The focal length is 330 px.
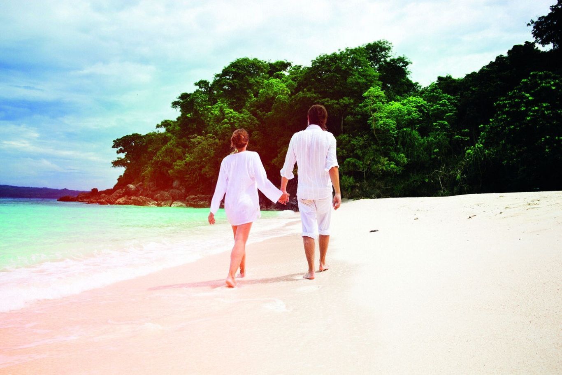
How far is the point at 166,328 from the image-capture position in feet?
7.88

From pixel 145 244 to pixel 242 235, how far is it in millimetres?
4730

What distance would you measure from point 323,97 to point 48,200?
256 feet

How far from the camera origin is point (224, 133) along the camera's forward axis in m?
36.1

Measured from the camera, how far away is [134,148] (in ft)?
205

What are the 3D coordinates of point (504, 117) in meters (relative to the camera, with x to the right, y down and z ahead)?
(11.36, -3.58, 16.84)

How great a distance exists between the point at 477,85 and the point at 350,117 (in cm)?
958

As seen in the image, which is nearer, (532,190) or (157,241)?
(157,241)

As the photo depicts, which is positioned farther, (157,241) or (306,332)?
(157,241)

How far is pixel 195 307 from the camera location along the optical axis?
290 cm

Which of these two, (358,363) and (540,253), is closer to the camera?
(358,363)

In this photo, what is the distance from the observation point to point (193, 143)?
144 ft

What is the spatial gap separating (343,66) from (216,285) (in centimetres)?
2587

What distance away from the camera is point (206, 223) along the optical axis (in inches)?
546

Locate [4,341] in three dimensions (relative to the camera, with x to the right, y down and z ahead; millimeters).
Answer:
(-1983, 1107, 2375)

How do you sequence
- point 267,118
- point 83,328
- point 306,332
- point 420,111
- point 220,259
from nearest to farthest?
point 306,332, point 83,328, point 220,259, point 420,111, point 267,118

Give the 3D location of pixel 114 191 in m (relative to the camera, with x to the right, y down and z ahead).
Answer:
(-32.17, 0.80, 63.97)

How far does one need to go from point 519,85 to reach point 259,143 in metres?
21.9

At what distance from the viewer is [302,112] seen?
90.5ft

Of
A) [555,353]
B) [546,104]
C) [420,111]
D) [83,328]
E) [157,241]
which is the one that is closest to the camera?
[555,353]

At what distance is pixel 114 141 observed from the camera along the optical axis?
6294cm

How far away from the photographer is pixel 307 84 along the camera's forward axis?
28.0 m

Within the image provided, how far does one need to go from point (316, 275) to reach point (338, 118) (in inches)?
994
